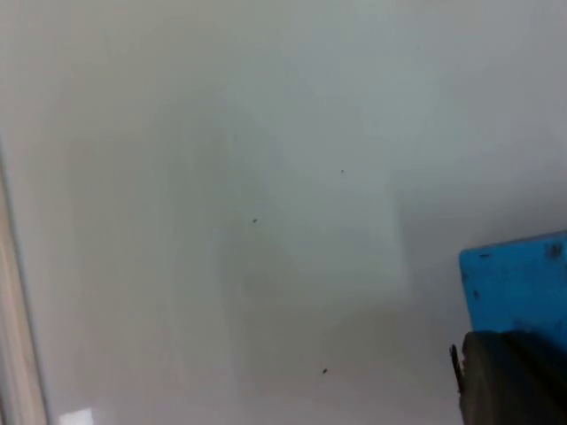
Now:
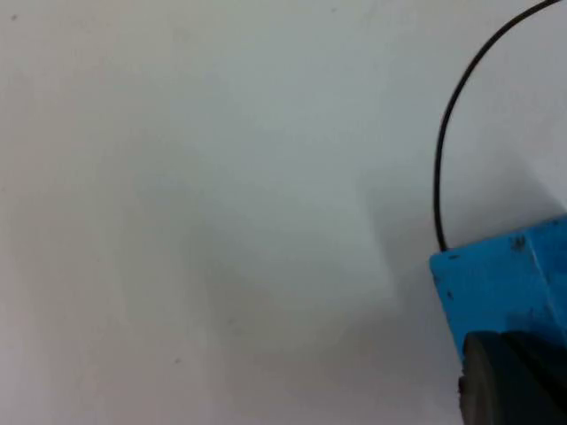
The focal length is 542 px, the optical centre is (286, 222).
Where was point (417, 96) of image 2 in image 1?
out of view
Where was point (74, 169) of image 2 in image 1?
[474, 49]
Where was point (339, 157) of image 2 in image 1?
out of view
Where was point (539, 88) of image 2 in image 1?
out of view
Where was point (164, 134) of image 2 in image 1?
[555, 29]
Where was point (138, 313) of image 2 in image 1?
[520, 191]
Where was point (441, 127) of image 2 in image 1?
out of view
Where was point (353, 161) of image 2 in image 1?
out of view
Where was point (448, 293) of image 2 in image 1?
moved
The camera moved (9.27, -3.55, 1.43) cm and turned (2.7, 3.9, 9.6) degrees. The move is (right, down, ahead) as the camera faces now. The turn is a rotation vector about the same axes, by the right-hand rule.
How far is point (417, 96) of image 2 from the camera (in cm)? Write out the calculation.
Match in image 1: out of view, so can't triangulate
Estimated depth ≈ 16.5 cm
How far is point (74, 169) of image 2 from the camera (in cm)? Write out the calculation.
Match in image 1: (474, 49)
Lens distortion: small
With the camera's turn undone = (474, 49) rotated by (-2.7, -3.9, -9.6) degrees = (403, 55)
Disparity in x = 403 - 74 = 329 px
Pixels from centre = 403 - 286 = 117 px
Depth = (focal length * move right - pixels from centre * move ahead) / disparity = (542 * 9.27 - 117 * 1.43) / 329 = (5024.34 - 167.31) / 329 = 4857.03 / 329 = 14.8 cm
